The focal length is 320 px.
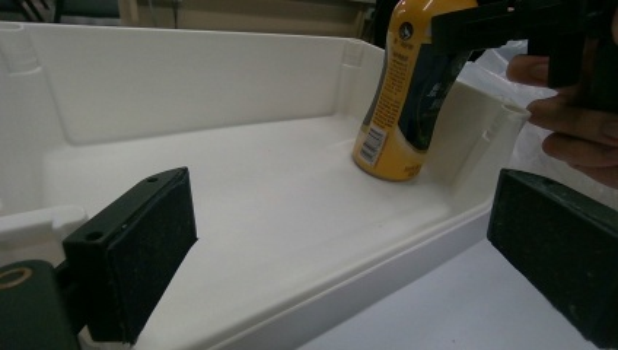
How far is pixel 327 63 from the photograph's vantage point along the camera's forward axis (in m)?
0.32

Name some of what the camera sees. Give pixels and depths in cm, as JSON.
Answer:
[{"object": "tray wall", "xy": [181, 80], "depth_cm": 25.4}, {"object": "bottle", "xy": [401, 94], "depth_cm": 23.0}]

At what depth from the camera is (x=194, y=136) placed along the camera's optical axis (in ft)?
0.90

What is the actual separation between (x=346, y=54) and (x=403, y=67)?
0.12 meters

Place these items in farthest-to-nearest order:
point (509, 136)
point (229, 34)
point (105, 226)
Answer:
1. point (229, 34)
2. point (509, 136)
3. point (105, 226)

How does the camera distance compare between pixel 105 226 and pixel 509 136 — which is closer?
pixel 105 226

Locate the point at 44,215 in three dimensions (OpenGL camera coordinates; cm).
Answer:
(-6.4, -1.0, -7.5)

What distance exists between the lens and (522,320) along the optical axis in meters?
0.17

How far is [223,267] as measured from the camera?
173mm

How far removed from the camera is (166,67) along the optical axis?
0.24 meters

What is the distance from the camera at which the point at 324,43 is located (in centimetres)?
31.0

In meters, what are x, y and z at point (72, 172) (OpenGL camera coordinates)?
(-0.157, 0.002, -0.208)

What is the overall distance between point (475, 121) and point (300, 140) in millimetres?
148

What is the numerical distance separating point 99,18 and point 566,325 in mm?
3419

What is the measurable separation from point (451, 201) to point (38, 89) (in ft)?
0.98

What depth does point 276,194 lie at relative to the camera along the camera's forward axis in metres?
0.23

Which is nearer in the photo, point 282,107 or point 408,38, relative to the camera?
point 408,38

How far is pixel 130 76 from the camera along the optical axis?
0.763 ft
